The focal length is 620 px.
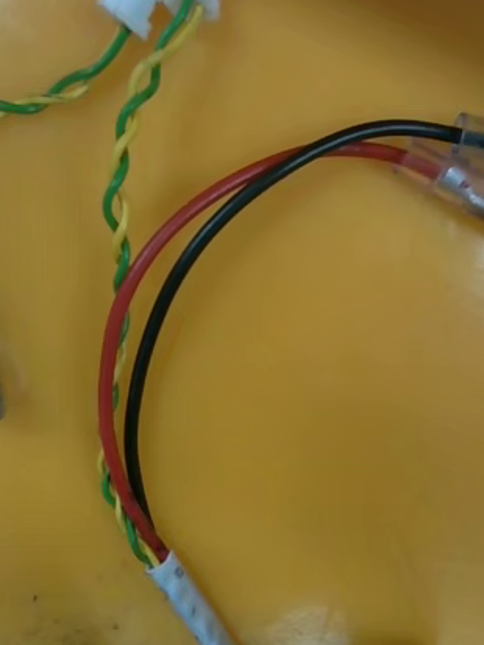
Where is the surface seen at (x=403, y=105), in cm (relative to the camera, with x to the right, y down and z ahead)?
(2.1, -2.8, 8.2)

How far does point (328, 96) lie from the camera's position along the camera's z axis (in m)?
0.081

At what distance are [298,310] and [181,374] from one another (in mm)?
19

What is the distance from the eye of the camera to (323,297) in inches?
3.38

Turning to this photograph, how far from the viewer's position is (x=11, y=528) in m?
0.091

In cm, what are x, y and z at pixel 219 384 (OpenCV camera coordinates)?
(-0.3, 0.9, 8.8)

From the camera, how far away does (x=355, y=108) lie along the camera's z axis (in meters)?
0.082

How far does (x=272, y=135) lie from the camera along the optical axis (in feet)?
0.269

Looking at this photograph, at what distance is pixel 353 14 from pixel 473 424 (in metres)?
0.058

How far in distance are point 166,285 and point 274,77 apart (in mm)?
30

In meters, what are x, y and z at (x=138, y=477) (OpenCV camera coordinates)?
(-0.015, 0.023, 0.089)

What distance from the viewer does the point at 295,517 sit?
0.302ft

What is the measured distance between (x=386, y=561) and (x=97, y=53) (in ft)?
0.272

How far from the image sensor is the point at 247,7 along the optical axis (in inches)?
3.12

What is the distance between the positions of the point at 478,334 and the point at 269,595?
0.051 m

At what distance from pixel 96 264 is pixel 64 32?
0.094 feet

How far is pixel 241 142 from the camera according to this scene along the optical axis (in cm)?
8.2

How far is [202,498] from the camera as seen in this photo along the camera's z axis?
0.299 feet
